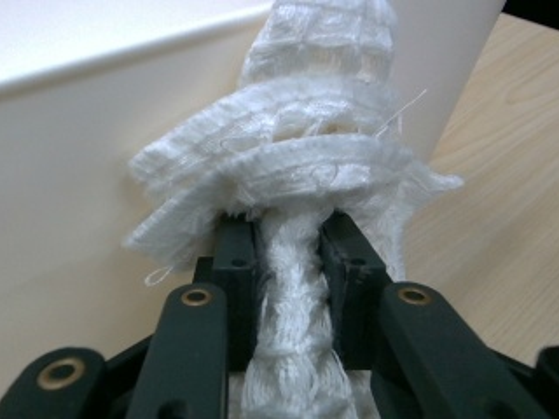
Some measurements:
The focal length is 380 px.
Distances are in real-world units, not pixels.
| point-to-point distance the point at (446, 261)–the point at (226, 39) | 6.9 inches |
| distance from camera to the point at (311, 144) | 3.3 inches |
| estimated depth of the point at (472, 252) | 8.5 inches |
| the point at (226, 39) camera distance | 3.4 inches |
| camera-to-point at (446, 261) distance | 8.4 inches |
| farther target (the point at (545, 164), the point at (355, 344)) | the point at (545, 164) |
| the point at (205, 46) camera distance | 3.3 inches |
